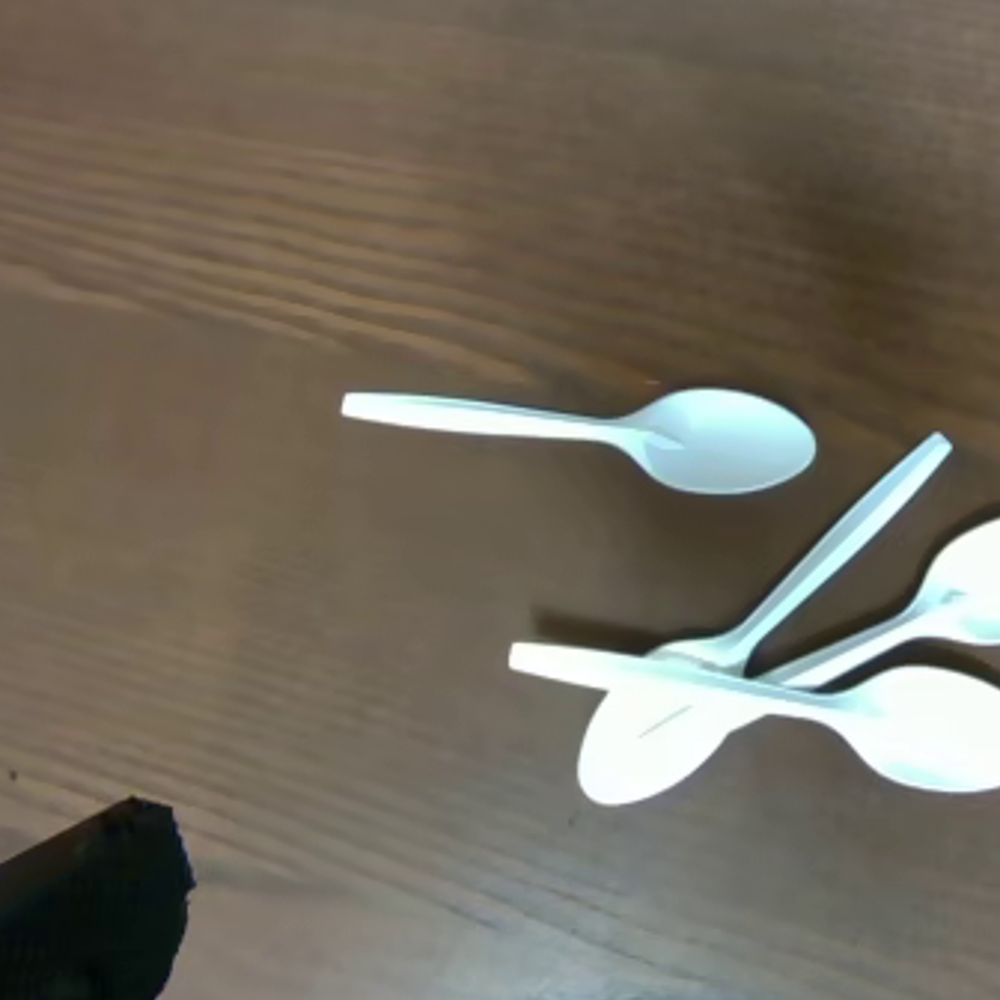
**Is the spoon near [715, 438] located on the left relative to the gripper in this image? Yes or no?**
No.

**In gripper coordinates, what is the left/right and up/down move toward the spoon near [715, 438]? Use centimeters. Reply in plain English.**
The gripper should go 3.1cm to the right and 5.1cm down.

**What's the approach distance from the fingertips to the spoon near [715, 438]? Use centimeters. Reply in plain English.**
23.8cm in the pointing direction.

